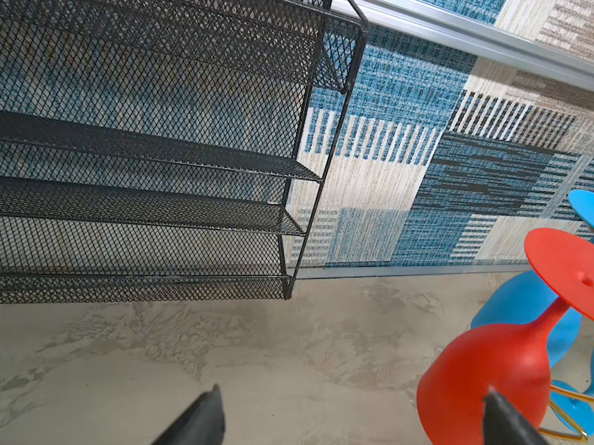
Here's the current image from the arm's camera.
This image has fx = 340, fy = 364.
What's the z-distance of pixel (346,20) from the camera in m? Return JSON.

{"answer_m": 0.30}

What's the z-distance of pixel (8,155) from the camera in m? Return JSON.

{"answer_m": 0.41}

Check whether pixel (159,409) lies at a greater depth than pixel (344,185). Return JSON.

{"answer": false}

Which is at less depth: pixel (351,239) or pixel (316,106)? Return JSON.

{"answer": "pixel (316,106)"}

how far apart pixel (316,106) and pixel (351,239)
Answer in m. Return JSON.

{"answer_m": 0.24}

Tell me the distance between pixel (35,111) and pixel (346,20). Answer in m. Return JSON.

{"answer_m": 0.33}

